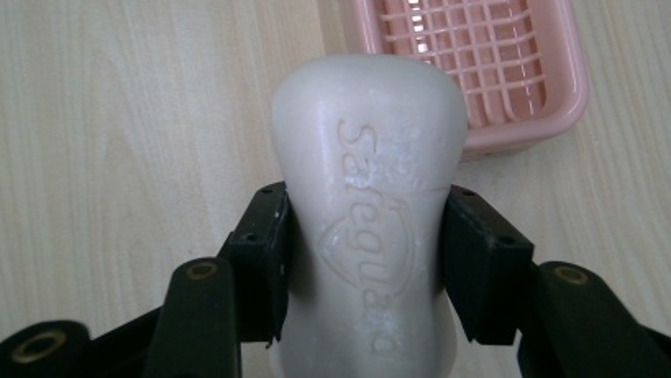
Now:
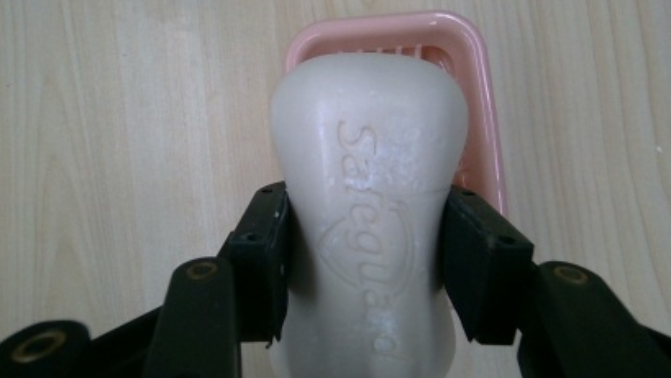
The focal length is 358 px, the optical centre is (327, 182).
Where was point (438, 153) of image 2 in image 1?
moved
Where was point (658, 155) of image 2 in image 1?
out of view
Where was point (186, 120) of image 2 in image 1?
[232, 2]
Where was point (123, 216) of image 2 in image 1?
[174, 101]
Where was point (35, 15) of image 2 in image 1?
out of view
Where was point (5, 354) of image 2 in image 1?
on the gripper
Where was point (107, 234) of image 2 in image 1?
[158, 121]
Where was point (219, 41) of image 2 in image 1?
out of view
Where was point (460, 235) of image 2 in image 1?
on the gripper
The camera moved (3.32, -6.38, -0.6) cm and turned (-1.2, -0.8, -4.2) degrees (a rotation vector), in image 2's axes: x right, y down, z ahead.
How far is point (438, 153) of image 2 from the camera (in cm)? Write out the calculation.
Same point in image 1: it moved, so can't triangulate
Depth by eye: about 7.2 cm
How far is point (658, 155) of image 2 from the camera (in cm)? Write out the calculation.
Same point in image 1: out of view, so can't triangulate
Depth by eye: about 17.8 cm
